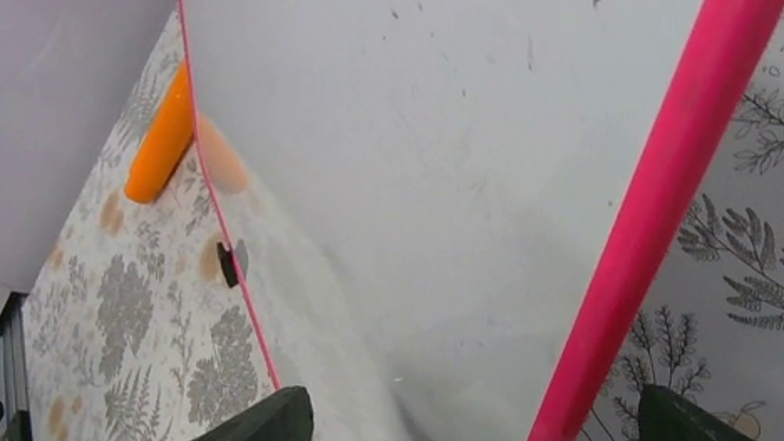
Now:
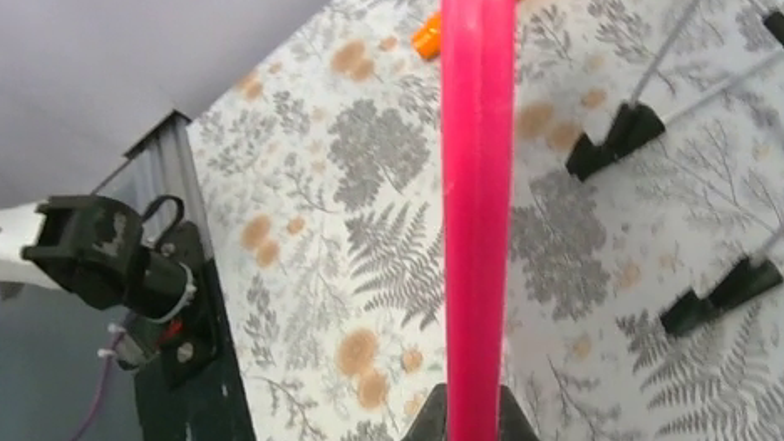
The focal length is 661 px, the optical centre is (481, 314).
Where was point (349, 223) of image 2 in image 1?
[106, 397]
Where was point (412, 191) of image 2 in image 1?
[142, 354]
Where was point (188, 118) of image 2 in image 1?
[25, 295]
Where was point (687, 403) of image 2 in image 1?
out of view
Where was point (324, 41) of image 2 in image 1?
[97, 195]
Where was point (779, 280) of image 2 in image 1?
hidden
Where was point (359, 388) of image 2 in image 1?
out of view
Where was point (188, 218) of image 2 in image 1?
[17, 409]
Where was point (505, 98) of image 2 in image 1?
moved
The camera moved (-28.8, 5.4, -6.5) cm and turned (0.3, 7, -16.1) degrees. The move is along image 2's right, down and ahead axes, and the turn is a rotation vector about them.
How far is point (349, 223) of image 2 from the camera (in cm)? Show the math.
In image 1: (106, 397)
Lens distortion: small
With the camera's turn undone = (106, 397) rotated by (-0.3, -7, 16.1) degrees = (-18, 279)
Parallax in x = -18 - 349 = -367 px
Pixels from centre = -18 - 481 = -499 px
Depth = (focal length × move right - pixels from centre × move ahead) / parallax = (661 × (-28.8) - (-499) × (-6.5)) / (-367) = (-19036.8 - 3243.5) / (-367) = -22280.3 / (-367) = 60.7 cm
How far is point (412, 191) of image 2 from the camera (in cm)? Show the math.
In image 1: (142, 354)
Lens distortion: small
With the camera's turn undone = (142, 354) rotated by (-0.3, -7, 16.1) degrees = (36, 246)
Parallax in x = 36 - 412 = -376 px
Pixels from centre = 36 - 481 = -445 px
Depth = (focal length × move right - pixels from centre × move ahead) / parallax = (661 × (-28.8) - (-445) × (-6.5)) / (-376) = (-19036.8 - 2892.5) / (-376) = -21929.3 / (-376) = 58.3 cm
